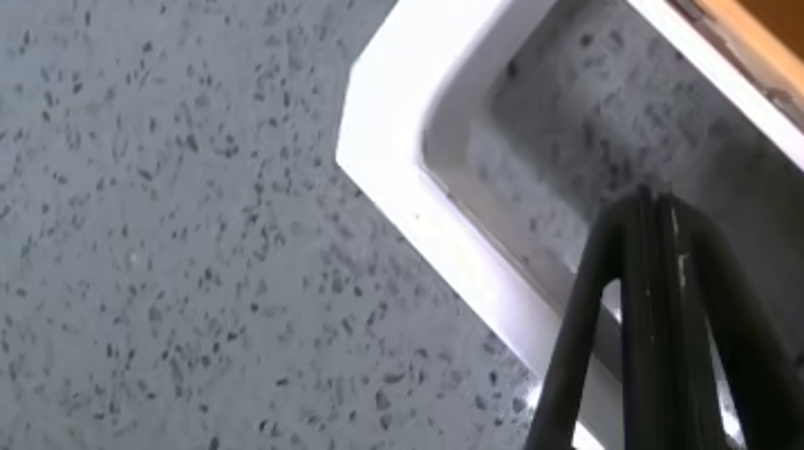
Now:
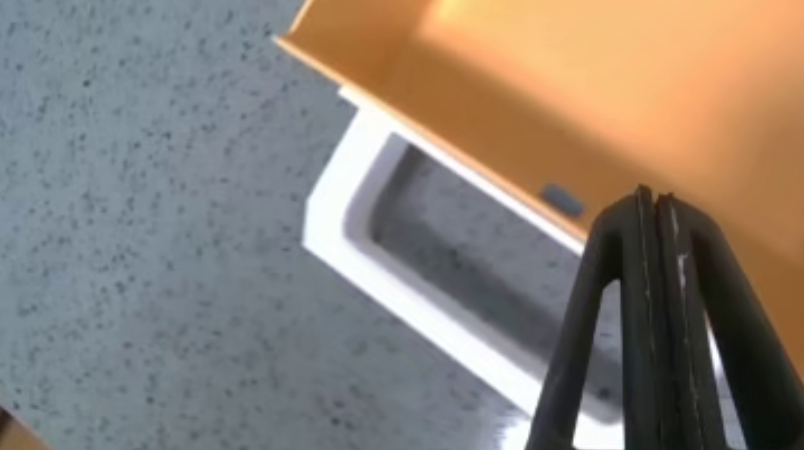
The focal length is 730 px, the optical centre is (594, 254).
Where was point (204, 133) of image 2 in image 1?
out of view
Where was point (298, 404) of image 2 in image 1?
out of view
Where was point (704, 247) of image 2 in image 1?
on the gripper
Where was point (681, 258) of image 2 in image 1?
on the gripper
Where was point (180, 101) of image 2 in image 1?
out of view
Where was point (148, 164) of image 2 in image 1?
out of view
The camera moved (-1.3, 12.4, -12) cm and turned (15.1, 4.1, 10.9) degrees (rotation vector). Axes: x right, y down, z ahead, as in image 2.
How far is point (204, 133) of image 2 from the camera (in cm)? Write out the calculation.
Match in image 1: out of view, so can't triangulate
Estimated depth ≈ 30.2 cm
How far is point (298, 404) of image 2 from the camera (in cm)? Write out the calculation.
Match in image 1: out of view, so can't triangulate
Estimated depth ≈ 28.6 cm
